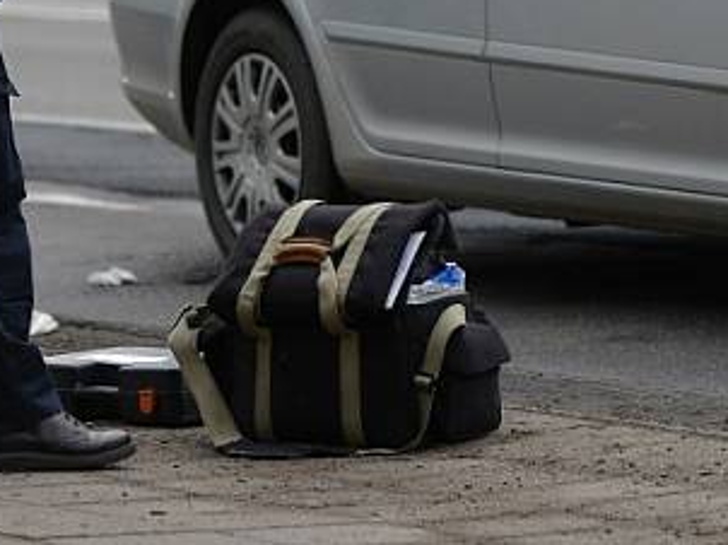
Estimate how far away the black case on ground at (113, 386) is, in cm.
1557.8
